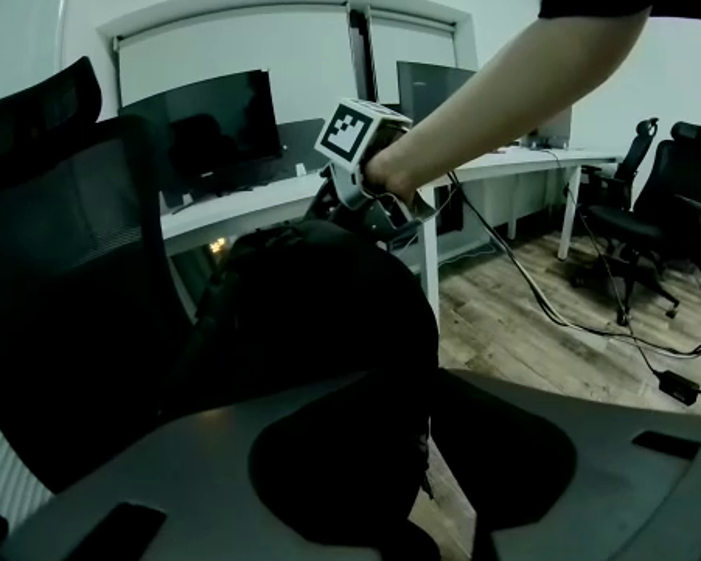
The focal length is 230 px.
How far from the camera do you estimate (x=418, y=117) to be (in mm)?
972

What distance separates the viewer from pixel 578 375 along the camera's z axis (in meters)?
0.66

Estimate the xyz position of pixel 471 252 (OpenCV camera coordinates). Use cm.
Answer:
(96.6, -21.6, 170.9)

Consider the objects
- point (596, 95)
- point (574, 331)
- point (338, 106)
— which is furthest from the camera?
point (596, 95)

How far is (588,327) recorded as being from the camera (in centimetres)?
79.8

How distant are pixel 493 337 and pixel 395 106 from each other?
1.50 m

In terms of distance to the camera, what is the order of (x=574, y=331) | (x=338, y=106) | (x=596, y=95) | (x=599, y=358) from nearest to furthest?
(x=338, y=106) < (x=599, y=358) < (x=574, y=331) < (x=596, y=95)

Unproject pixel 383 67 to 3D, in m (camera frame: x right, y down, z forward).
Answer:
(0.134, -1.348, 1.148)

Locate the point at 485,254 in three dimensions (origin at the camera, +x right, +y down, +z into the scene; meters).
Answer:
(1.052, -0.196, 1.634)

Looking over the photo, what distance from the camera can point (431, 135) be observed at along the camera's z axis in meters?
0.18

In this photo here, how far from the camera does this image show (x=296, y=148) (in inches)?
40.95

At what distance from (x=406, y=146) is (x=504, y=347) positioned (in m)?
1.07

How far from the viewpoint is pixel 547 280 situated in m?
1.17

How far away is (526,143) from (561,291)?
1310mm

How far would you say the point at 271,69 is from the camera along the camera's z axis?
987 millimetres

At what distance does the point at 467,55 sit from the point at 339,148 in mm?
1903

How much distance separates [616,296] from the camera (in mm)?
840

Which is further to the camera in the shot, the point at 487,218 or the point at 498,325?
the point at 487,218

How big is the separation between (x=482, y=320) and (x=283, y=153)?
1.30 metres

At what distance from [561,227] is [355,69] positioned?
224.2 cm

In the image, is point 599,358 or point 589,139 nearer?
point 599,358

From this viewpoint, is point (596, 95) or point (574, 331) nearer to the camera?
point (574, 331)

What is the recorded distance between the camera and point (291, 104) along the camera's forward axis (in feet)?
3.64
